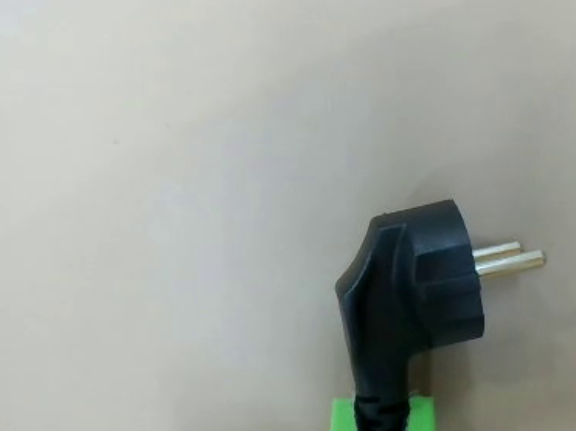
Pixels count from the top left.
What distance is the spot at x=486, y=53 from the camera at (inches)? Just the number.
6.1
Let me know the depth of the spot at x=345, y=197. Measure in inches. Just the number.
6.3
Depth to the spot at x=291, y=70, please. Measure in inches. Just the number.
6.5
